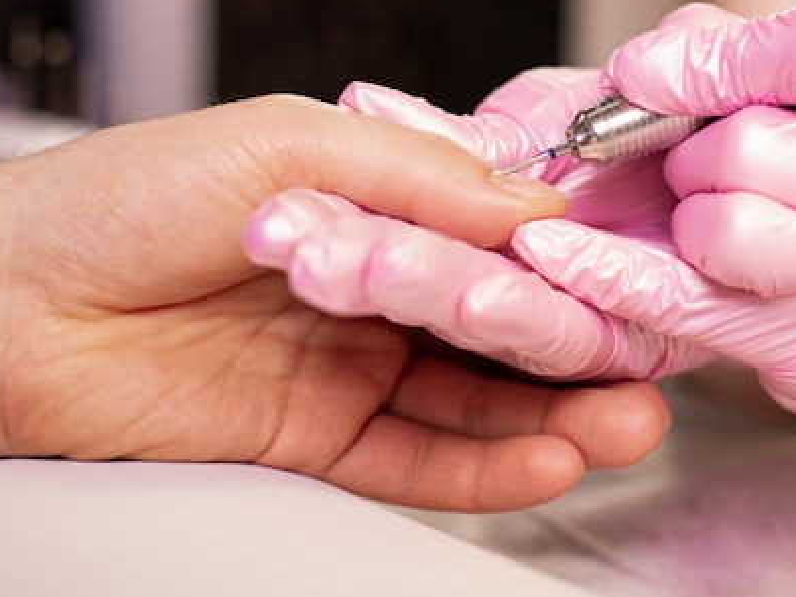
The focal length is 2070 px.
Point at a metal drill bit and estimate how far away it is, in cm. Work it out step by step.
Location: (537, 159)
Edges: (494, 175), (571, 147)
Span in pixels = √((571 − 494)² + (175 − 147)²) = 82 px
Real span ≈ 1.8 cm
Distance = focal length × real span / span in pixels = 2070 × 1.8 / 82 = 45.4 cm
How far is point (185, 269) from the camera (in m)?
0.456
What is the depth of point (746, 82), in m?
0.445
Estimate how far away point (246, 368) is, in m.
0.489
